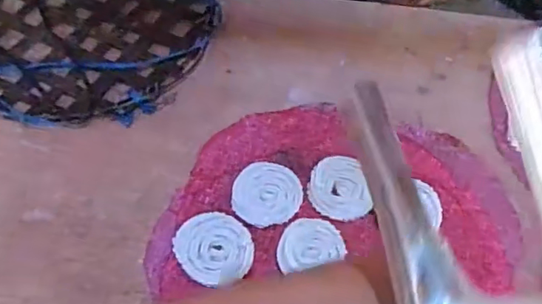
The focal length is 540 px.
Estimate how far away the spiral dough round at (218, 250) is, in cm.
57.9
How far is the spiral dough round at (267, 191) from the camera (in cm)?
61.6
